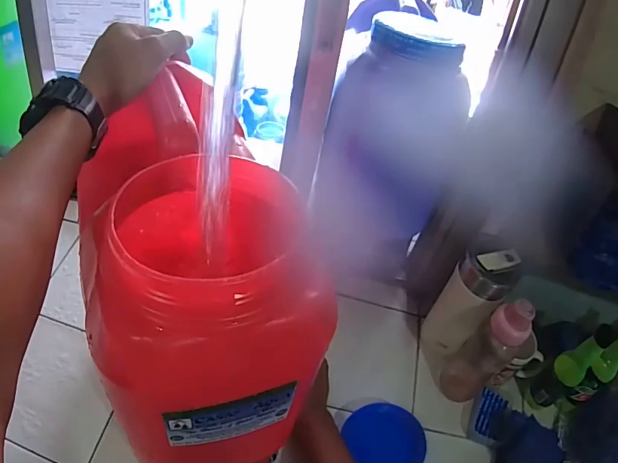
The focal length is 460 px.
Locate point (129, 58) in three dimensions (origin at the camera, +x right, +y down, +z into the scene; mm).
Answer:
(-138, -141, 333)

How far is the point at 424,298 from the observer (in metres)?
0.763

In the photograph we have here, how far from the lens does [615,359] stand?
591mm

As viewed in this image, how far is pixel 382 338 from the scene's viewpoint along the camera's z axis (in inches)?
27.98

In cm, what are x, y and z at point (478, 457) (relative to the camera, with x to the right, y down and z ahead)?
(25.9, 31.5, 58.2)

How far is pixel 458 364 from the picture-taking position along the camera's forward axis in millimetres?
674

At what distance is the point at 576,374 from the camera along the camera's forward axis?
60.5cm

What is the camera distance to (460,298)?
622 mm

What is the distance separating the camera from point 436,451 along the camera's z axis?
58.4cm

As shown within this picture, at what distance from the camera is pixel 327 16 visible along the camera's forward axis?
0.538 metres

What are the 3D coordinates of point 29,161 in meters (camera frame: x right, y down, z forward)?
(-0.161, -0.044, 0.234)

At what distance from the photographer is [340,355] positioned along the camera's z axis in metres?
0.673
